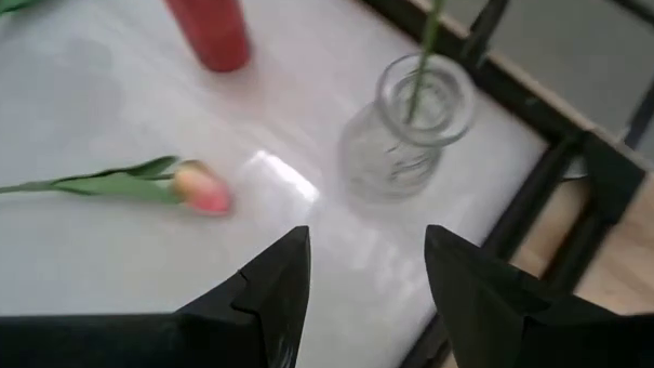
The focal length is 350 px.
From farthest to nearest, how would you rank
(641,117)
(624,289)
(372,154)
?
1. (641,117)
2. (624,289)
3. (372,154)

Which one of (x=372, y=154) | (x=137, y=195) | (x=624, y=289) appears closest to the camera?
(x=372, y=154)

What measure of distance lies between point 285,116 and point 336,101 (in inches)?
1.86

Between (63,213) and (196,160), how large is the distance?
11.0 cm

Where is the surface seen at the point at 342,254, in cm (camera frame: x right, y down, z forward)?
(1.2, 5.7, 28.2)

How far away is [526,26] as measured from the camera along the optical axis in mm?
1334

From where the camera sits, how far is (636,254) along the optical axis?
0.927 ft

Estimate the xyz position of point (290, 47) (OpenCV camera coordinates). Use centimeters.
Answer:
(-3.4, -12.6, 32.1)

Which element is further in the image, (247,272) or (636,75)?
(636,75)

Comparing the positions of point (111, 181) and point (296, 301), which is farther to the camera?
point (111, 181)

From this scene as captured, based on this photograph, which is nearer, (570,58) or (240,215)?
(240,215)

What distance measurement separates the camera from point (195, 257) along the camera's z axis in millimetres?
277

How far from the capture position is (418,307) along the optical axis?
10.82 inches

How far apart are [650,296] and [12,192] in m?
0.53

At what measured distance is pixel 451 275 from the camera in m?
0.08

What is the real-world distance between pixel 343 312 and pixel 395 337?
1.75 inches

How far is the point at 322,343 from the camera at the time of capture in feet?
0.87

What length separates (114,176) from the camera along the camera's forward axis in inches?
10.29

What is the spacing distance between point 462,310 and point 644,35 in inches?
74.31

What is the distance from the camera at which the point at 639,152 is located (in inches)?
48.63

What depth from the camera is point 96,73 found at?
1.011ft

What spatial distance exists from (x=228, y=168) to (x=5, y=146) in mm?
182

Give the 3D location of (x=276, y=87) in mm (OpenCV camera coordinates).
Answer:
(-45, -86, 312)
